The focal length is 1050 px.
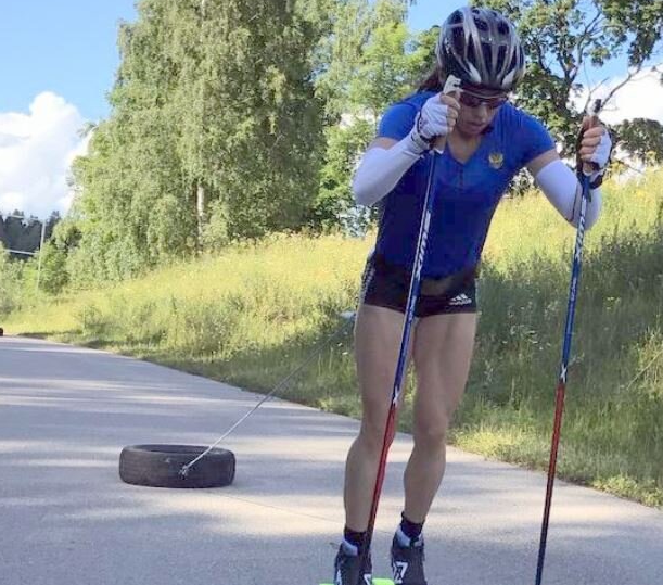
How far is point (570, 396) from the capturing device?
355 inches

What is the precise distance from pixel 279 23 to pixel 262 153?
4320 millimetres

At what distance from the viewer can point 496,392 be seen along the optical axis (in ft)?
33.0

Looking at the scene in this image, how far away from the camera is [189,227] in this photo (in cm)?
3530

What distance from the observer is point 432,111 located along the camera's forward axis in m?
3.27

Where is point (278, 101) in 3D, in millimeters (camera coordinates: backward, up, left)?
(-33957, 6175, 1720)

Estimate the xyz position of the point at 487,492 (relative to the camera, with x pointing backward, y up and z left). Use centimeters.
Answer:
(-666, -124, -97)

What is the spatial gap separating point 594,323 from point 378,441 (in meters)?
6.77

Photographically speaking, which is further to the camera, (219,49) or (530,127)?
(219,49)

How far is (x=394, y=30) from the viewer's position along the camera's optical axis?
4336 centimetres

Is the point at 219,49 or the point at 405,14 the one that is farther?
the point at 405,14

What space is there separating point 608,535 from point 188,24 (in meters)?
30.5

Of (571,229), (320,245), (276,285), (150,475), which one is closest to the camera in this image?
(150,475)

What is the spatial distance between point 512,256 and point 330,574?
943 centimetres

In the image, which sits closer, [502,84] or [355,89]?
[502,84]

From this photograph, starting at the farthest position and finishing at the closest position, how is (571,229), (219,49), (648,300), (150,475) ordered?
1. (219,49)
2. (571,229)
3. (648,300)
4. (150,475)

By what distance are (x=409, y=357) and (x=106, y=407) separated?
22.4 feet

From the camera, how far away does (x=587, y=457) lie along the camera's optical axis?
7.54 m

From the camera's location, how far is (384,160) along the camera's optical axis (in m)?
3.41

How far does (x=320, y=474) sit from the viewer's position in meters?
7.08

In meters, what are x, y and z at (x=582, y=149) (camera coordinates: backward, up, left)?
(-3.69, 0.49, -0.86)

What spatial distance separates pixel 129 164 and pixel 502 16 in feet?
108

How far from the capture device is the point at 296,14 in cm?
3564
